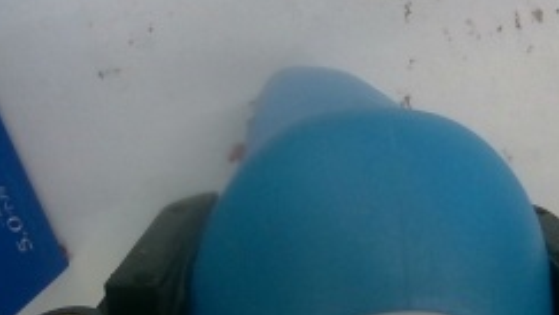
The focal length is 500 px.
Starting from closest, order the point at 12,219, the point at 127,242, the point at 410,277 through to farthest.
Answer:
1. the point at 410,277
2. the point at 12,219
3. the point at 127,242

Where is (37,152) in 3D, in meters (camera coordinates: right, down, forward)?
(-0.116, -0.002, 0.245)

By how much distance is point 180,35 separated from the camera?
0.237 metres

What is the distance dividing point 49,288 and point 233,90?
0.139 meters

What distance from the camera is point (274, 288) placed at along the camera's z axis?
72mm

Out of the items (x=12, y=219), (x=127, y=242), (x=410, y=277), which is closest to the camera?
(x=410, y=277)

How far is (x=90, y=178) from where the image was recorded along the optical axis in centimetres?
24.8

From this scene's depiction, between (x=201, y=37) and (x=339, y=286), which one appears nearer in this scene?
(x=339, y=286)

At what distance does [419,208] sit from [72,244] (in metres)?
0.222

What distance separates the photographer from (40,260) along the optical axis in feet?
0.762

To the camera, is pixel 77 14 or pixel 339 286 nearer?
pixel 339 286

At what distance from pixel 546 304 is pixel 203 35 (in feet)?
0.639

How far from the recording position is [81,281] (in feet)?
0.842

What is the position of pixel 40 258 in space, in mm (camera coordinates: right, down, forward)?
(-111, 47, 233)

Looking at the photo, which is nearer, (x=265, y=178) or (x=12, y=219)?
(x=265, y=178)

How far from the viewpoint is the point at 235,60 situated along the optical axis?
239 mm

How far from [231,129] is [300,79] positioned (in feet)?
0.142

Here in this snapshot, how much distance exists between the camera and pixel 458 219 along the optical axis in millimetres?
75

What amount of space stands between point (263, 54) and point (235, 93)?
22mm

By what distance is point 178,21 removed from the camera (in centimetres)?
23.6

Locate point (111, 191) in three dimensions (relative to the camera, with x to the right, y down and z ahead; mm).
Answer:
(-82, 17, 249)

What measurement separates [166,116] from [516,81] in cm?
17.1

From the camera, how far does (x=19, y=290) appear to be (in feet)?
0.692
